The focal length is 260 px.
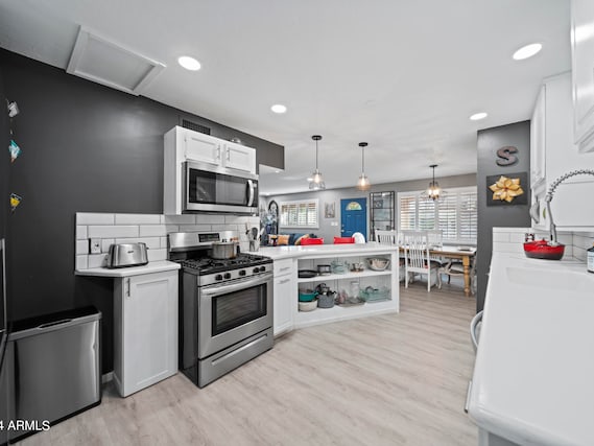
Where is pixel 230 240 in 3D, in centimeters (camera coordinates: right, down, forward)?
(-74, 20, 298)

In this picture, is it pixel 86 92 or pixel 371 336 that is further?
pixel 371 336

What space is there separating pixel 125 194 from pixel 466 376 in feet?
10.4

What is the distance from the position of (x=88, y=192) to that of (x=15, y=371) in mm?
1221

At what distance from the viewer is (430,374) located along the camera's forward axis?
2041 mm

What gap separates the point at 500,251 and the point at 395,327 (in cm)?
149

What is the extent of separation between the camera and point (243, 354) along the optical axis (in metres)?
2.27

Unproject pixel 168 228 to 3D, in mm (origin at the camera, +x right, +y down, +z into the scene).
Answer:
(-1205, 51, 2531)

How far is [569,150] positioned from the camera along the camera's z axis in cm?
187

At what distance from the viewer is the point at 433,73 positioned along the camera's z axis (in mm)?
2007

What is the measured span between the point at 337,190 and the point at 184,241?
6704 millimetres

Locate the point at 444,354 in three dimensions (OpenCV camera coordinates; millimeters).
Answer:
(1358, 1210, 2334)

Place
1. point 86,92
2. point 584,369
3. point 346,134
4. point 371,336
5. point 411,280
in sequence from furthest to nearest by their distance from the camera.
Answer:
point 411,280 → point 346,134 → point 371,336 → point 86,92 → point 584,369

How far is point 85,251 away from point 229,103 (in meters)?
1.76

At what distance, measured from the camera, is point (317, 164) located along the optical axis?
5173 millimetres

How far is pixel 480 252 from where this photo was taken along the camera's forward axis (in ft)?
10.1

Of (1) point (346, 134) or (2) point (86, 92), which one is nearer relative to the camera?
(2) point (86, 92)

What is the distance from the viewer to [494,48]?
1.69 m

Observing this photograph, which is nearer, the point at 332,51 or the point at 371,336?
the point at 332,51

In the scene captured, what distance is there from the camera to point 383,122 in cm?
301

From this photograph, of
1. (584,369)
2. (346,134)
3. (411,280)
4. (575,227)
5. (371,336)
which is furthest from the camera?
(411,280)

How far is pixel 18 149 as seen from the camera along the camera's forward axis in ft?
6.01

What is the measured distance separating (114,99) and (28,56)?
51 cm
